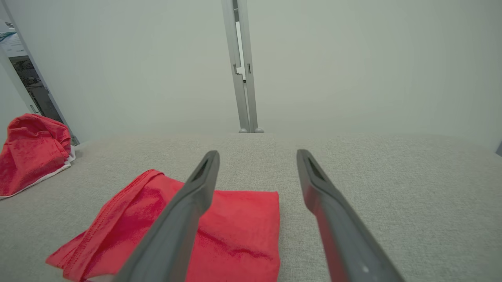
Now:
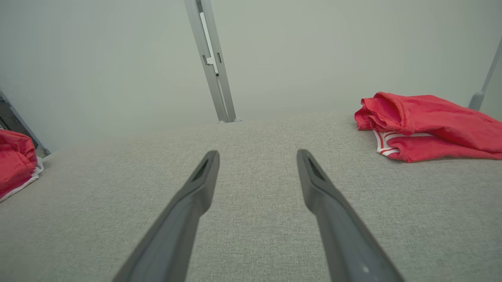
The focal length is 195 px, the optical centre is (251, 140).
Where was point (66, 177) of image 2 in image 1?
[97, 169]
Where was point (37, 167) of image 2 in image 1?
[70, 155]
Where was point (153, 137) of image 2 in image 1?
[180, 139]
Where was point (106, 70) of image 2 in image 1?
[141, 70]
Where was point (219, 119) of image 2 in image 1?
[241, 126]
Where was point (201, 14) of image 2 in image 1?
[237, 23]
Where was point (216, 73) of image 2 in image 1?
[244, 79]
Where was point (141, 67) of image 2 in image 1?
[173, 70]
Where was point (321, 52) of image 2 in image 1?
[351, 72]
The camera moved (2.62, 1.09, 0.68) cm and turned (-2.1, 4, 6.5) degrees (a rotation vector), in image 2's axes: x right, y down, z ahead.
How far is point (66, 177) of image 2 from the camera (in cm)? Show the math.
Same point in image 1: (97, 169)
Lens distortion: too large to triangulate
Depth ≈ 37.9 cm
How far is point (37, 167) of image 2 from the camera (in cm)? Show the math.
Same point in image 1: (70, 155)
Lens distortion: too large to triangulate
Depth ≈ 43.0 cm
